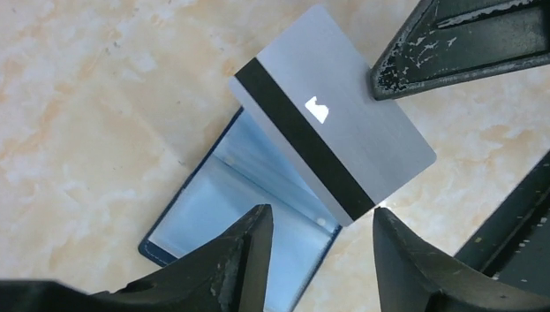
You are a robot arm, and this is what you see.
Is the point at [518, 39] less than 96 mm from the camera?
no
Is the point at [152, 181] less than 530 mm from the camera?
yes
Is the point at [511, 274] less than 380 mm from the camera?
yes
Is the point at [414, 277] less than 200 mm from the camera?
yes
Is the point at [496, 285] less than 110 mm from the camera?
yes
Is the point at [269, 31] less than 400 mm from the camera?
yes
